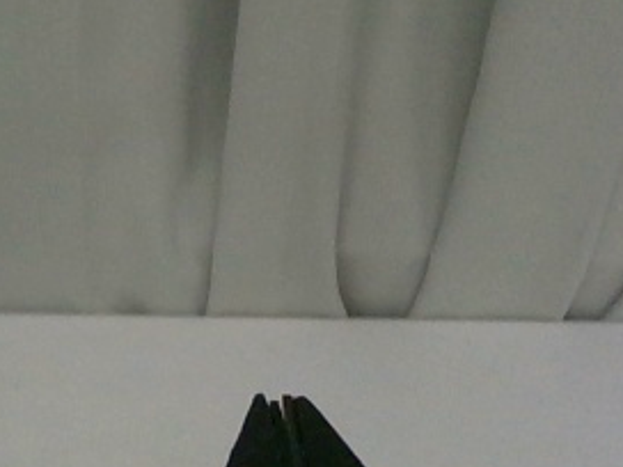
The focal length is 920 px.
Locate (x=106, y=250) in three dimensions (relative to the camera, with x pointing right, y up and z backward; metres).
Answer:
(-0.122, -0.010, -0.535)

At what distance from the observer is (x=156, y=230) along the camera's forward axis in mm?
528

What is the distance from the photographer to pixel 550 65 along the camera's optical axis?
0.47m

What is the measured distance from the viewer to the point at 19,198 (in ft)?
1.63

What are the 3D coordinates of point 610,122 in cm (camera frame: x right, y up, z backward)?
(15.3, 5.8, -49.8)

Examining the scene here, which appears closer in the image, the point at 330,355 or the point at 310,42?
the point at 310,42

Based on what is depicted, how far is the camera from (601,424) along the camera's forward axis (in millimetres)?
539

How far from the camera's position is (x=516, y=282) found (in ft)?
1.90

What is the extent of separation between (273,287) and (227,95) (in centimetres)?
13.4

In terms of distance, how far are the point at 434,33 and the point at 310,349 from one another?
0.20 metres

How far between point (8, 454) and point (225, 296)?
0.542ft

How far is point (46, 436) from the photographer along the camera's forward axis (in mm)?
481

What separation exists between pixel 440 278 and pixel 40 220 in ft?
0.80

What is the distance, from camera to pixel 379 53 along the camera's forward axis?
473 mm

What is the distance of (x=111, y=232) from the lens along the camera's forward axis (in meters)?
0.53

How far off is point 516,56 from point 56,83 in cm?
23.0

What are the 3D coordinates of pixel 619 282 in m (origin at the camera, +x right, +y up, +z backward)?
(0.188, -0.030, -0.600)

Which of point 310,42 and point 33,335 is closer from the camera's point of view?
point 310,42

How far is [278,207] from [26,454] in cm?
19.2

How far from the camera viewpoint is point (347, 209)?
53.4 cm
